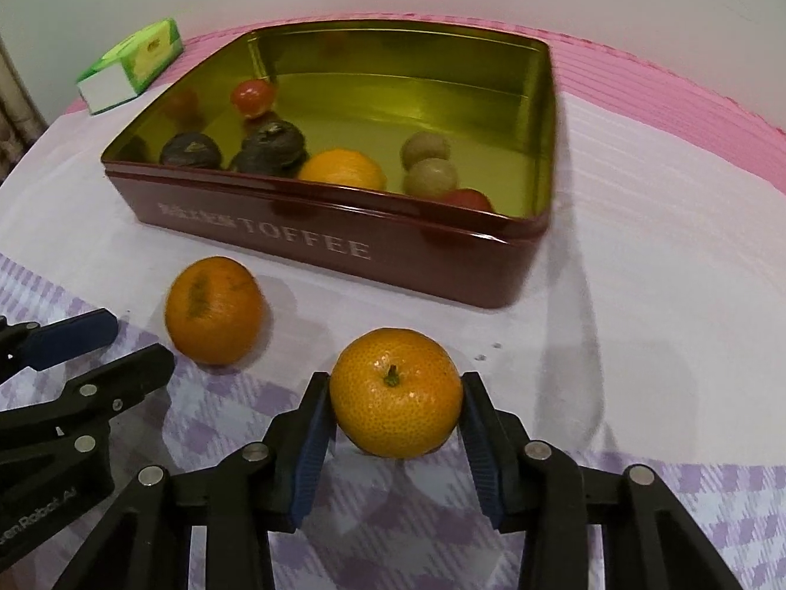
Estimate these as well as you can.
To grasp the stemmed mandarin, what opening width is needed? 4.0 cm
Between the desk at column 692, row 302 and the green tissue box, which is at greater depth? The green tissue box
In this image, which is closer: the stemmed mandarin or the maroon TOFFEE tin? The stemmed mandarin
